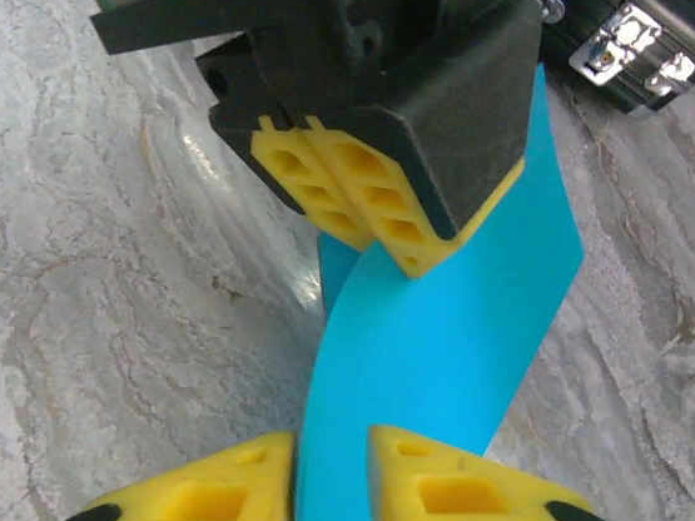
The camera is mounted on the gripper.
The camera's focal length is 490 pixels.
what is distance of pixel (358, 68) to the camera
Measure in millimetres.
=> 76 mm
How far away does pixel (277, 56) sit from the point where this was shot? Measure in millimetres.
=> 80 mm
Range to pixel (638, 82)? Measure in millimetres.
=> 283 mm
